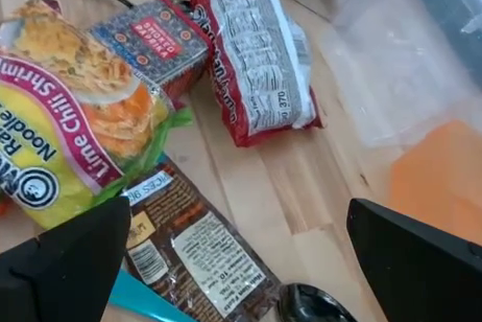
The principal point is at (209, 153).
Operator: where's the dark sachet relative to the fingertips? xyz in inches, axes x right, y down, z forward
Robot: -1.0, 1.8, 4.4
